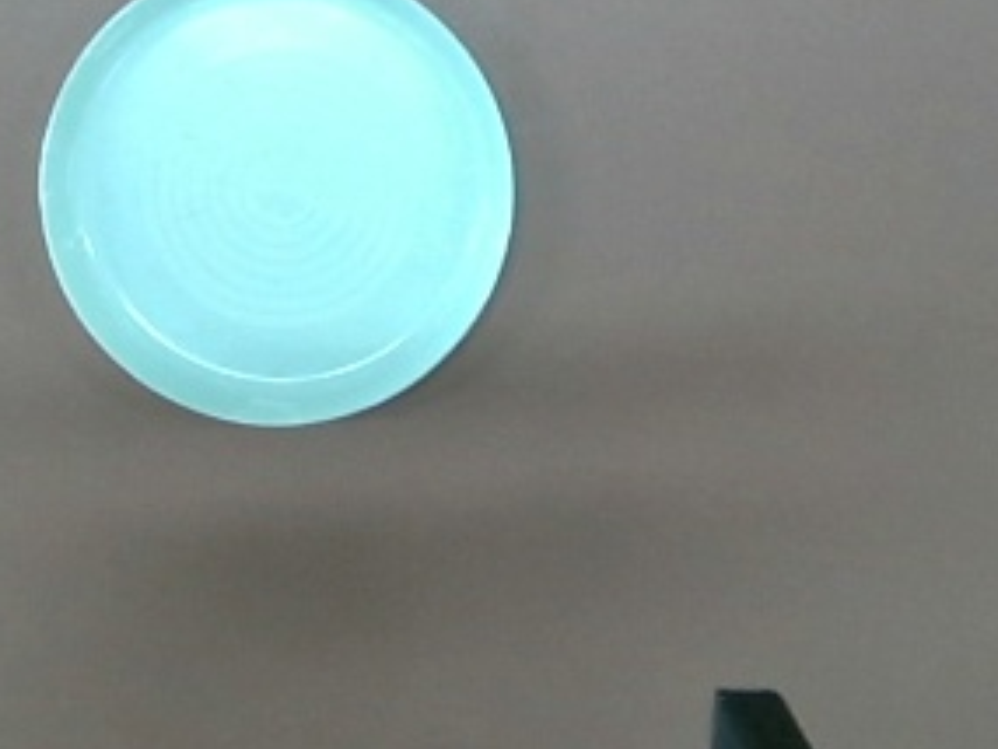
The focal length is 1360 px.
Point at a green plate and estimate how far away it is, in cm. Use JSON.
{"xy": [281, 187], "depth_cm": 54.3}
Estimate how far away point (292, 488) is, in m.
0.56
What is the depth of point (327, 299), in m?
0.55
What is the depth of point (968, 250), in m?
0.55
